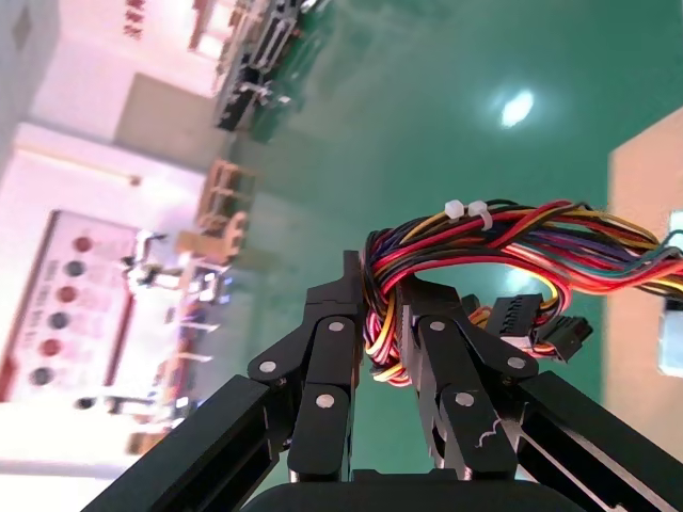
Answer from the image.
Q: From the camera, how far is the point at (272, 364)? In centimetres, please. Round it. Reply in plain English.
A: The depth of the point at (272, 364) is 11 centimetres.
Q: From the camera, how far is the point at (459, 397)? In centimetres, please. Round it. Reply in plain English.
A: The depth of the point at (459, 397) is 10 centimetres.
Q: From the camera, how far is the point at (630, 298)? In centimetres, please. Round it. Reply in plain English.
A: The depth of the point at (630, 298) is 46 centimetres.
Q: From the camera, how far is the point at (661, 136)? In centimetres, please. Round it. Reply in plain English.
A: The depth of the point at (661, 136) is 46 centimetres.
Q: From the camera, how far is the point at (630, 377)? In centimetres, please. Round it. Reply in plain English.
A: The depth of the point at (630, 377) is 44 centimetres.
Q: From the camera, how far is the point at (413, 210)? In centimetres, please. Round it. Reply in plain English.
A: The depth of the point at (413, 210) is 241 centimetres.
